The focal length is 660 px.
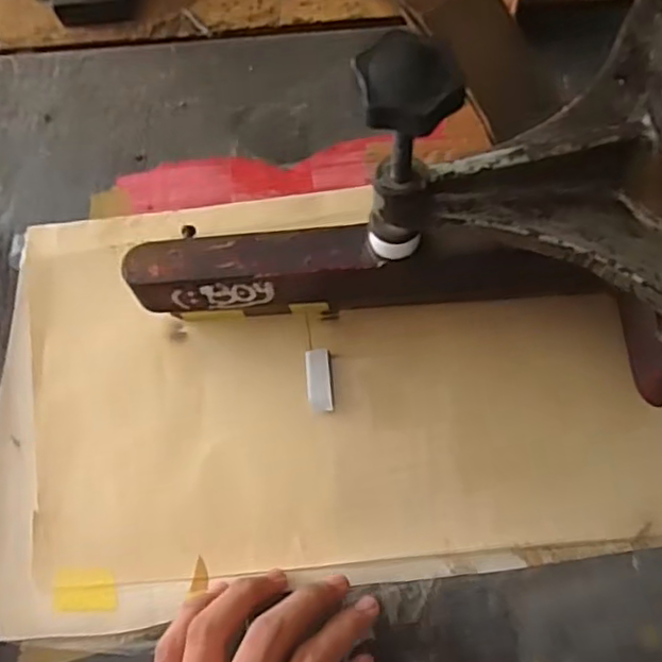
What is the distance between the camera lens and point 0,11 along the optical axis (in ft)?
1.588

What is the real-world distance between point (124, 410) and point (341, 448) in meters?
0.115

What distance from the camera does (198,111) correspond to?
0.428 m

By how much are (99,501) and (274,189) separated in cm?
20.0

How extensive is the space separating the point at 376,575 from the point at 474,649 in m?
0.055

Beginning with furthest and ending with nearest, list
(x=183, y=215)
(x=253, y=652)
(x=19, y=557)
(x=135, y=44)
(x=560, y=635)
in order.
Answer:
1. (x=135, y=44)
2. (x=183, y=215)
3. (x=19, y=557)
4. (x=560, y=635)
5. (x=253, y=652)

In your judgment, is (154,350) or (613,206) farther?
(154,350)

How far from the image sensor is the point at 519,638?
0.290m

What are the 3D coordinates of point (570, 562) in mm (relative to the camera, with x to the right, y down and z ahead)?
(114, 111, 300)

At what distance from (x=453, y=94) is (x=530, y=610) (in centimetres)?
22.6

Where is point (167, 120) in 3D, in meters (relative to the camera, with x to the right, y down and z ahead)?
(-0.100, -0.128, 0.426)

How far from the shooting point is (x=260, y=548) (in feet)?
1.019

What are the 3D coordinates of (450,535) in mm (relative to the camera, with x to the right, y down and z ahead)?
(58, 99, 307)

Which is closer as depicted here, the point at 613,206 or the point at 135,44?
the point at 613,206

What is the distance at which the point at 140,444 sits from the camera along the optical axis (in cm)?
33.6

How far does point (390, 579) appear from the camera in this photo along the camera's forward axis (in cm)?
30.1

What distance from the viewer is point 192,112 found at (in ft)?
1.405

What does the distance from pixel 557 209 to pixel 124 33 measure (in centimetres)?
34.1

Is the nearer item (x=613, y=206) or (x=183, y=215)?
(x=613, y=206)

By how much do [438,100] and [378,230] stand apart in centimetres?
8.4

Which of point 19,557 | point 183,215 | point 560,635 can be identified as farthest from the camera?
point 183,215

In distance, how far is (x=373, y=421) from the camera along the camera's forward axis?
1.080 feet

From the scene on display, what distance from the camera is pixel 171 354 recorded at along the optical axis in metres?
0.356
